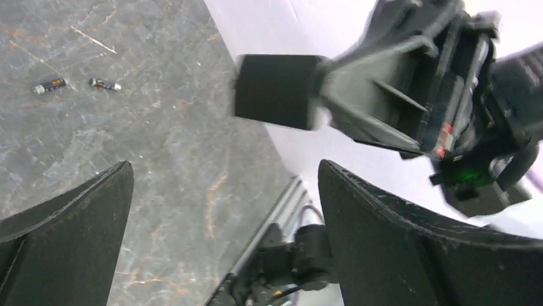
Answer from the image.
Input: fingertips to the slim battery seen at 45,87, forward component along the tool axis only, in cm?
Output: 18
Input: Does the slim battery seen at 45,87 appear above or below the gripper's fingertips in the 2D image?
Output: above
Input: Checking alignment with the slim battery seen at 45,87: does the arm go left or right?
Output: left
